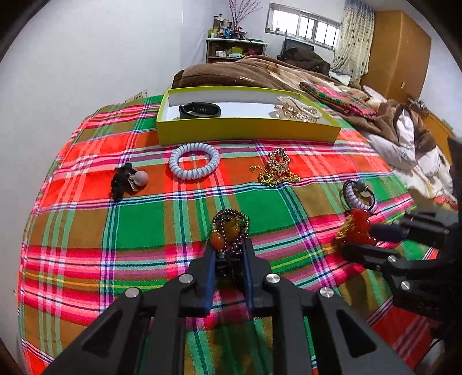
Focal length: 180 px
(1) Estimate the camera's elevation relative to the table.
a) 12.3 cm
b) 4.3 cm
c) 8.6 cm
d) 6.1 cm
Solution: a
